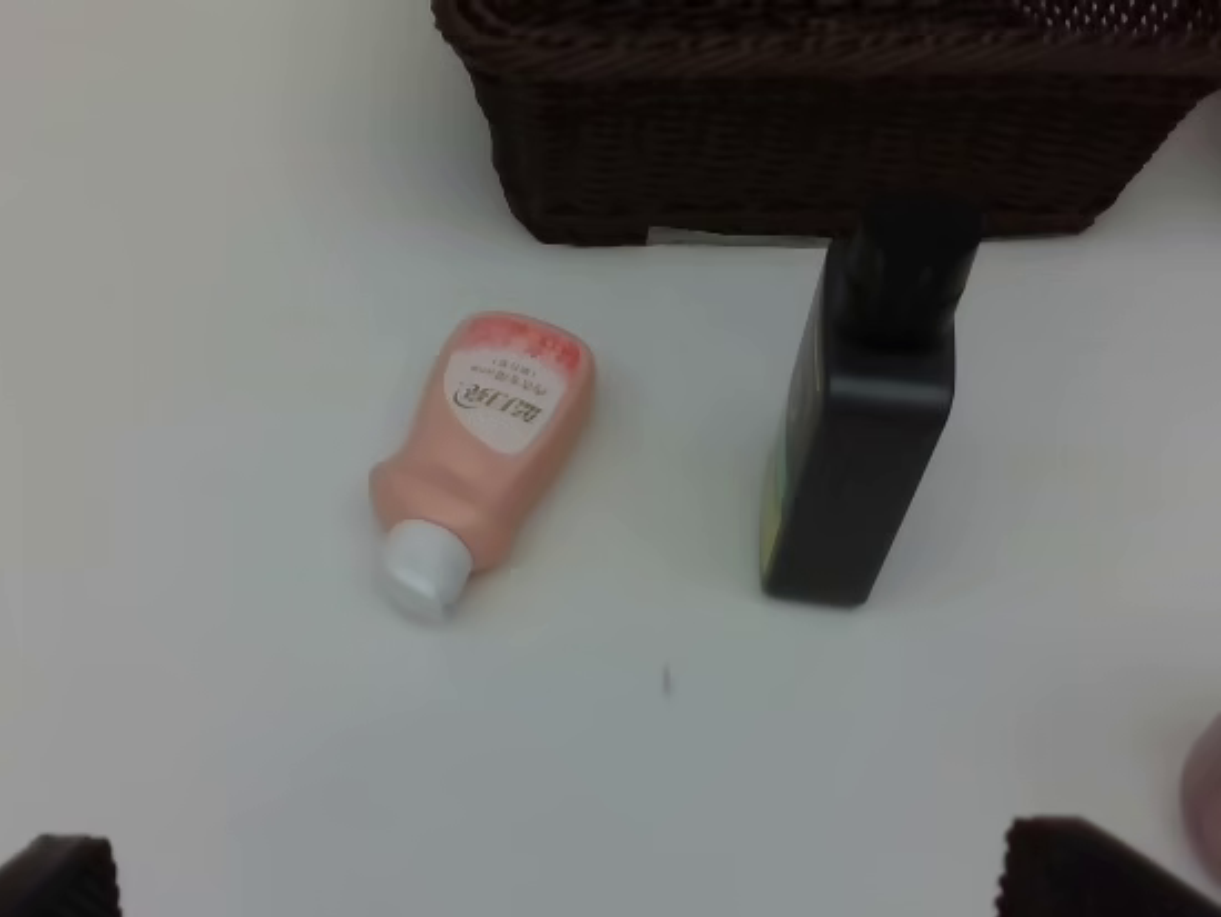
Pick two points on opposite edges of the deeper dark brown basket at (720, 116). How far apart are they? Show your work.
Actual size ~ 24.4 cm
Opposite edges: (489, 122), (1177, 122)
Size in pixels = 1177 - 489 = 688 px
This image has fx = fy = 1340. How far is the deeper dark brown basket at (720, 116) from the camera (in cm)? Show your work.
Depth = focal length * actual size / size in pixels = 1340 * 24.4 / 688 = 47.5 cm
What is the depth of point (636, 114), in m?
0.466
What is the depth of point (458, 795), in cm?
39.3
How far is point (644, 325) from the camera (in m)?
0.505
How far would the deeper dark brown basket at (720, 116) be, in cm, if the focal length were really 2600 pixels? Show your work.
Depth = focal length * actual size / size in pixels = 2600 * 24.4 / 688 = 92.2 cm
